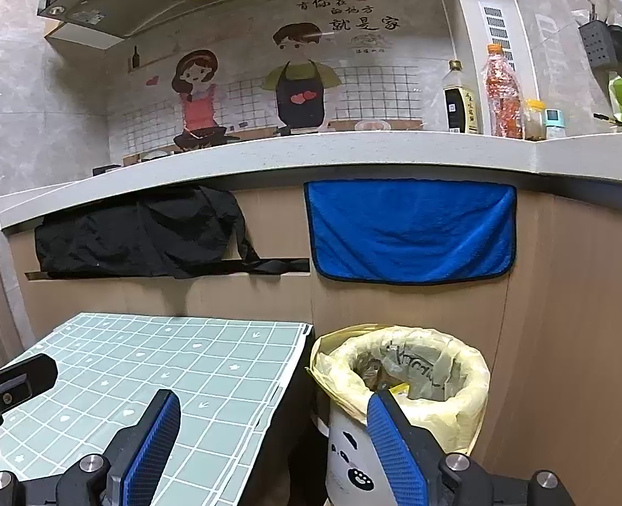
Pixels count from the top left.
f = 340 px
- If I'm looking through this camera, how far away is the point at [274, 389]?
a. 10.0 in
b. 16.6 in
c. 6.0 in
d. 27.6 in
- b.
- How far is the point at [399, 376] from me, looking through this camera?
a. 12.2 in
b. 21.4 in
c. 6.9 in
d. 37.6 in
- b.
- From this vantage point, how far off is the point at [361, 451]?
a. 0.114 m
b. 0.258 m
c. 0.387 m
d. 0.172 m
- c.
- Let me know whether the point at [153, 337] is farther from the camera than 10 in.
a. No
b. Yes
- b.
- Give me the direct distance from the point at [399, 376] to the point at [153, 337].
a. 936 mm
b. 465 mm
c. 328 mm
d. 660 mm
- b.
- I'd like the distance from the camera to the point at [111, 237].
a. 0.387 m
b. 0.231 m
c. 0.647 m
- c.
